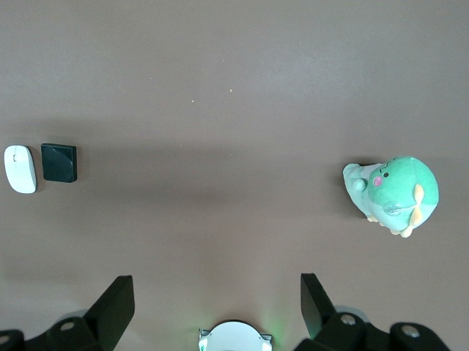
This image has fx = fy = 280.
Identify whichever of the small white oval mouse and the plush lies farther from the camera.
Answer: small white oval mouse
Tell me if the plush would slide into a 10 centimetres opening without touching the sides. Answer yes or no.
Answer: no
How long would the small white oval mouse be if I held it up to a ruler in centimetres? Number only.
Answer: 11
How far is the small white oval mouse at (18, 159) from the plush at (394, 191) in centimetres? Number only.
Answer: 77
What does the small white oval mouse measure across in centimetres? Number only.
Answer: 6
